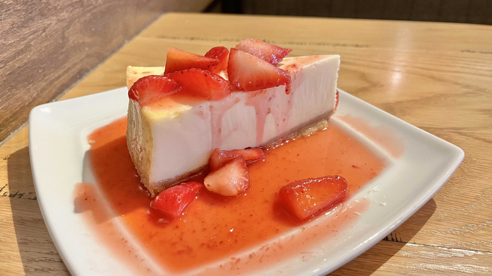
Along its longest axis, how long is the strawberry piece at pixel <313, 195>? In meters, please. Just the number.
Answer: 0.029
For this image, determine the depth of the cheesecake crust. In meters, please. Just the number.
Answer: 0.263
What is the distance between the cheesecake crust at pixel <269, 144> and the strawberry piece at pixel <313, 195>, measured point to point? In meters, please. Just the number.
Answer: 0.055
